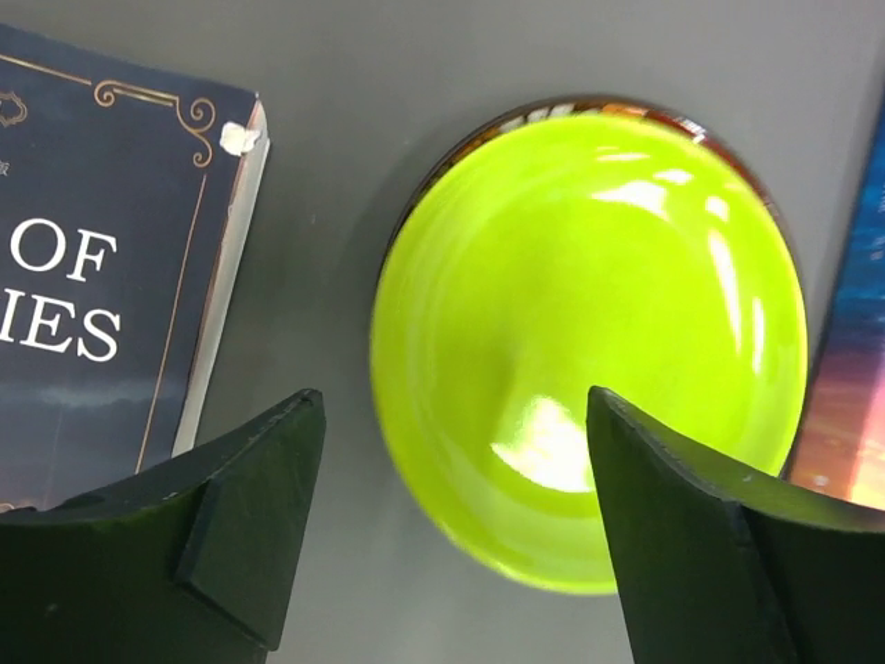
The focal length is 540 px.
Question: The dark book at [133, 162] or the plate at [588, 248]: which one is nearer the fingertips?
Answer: plate

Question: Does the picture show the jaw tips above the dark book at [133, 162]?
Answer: no

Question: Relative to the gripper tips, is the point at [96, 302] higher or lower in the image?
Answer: higher

